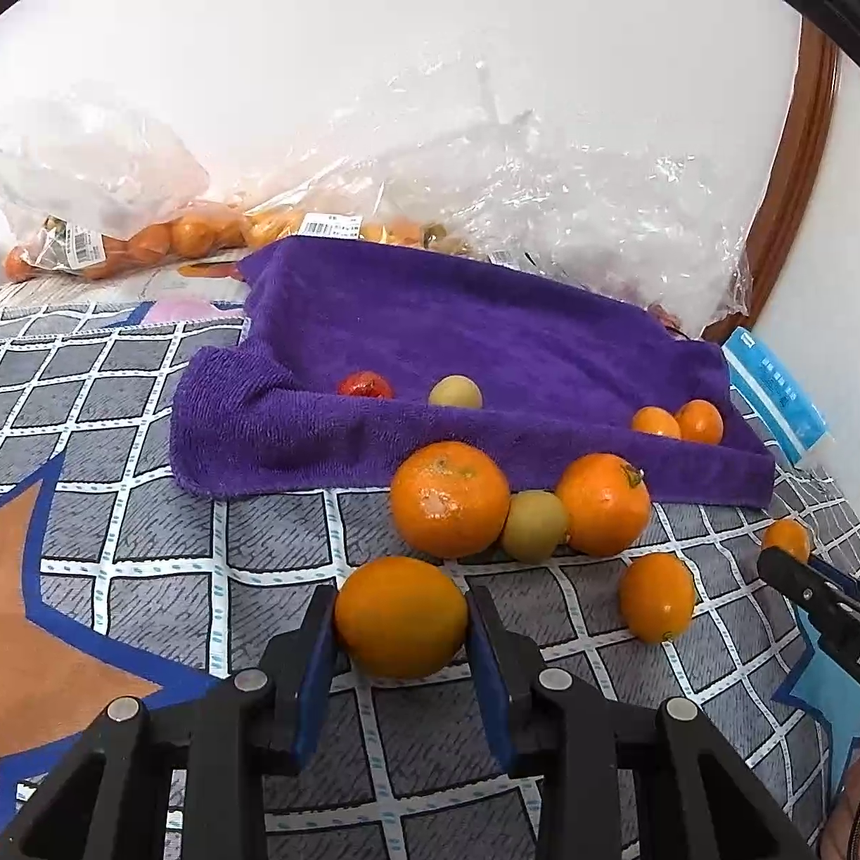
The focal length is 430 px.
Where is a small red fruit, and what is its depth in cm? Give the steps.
Position in the image: (363, 382)
Opposite edges: (341, 381), (390, 386)
Size in the image = sqrt((390 - 341)^2 + (386 - 381)^2) = 49 px
Physical size: about 2.0 cm
Distance = focal length * physical size / size in the image = 430 * 2.0 / 49 = 17.6 cm
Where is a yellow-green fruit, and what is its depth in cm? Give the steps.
Position in the image: (534, 531)
Opposite edges: (527, 562), (545, 491)
Size in the image = sqrt((545 - 527)^2 + (562 - 491)^2) = 73 px
Physical size: about 2.7 cm
Distance = focal length * physical size / size in the image = 430 * 2.7 / 73 = 15.9 cm
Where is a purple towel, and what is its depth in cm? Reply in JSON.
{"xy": [562, 363], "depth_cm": 27.8}
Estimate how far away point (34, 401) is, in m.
0.16
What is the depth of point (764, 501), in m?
0.22
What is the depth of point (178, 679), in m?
0.10
